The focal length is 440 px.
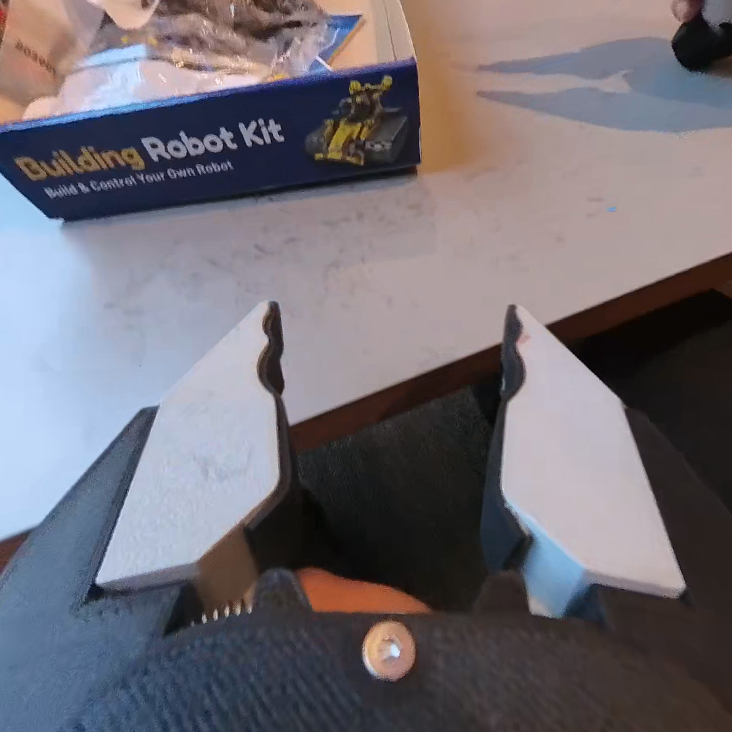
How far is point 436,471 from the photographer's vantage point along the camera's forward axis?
2.833 feet

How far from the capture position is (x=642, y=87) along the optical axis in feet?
0.90

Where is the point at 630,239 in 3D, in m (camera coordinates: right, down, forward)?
(0.136, -0.065, 0.213)

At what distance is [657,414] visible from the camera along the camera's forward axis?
0.26 m

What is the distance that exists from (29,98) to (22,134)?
0.07 meters

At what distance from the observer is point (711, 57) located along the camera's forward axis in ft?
0.87

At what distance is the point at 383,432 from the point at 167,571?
0.87 metres

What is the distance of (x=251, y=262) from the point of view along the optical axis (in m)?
0.24

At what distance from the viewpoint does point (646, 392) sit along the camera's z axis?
10.38 inches

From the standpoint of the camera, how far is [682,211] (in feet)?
0.71

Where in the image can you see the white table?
[521,219]

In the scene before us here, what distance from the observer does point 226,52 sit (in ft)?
0.91

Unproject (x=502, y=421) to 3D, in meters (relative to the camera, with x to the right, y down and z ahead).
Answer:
(0.027, 0.011, 0.086)

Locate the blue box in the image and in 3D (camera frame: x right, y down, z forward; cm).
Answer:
(211, 157), at (-8.3, -11.5, 23.9)

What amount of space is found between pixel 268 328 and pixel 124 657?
0.08m

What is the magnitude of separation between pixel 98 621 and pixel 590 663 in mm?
60
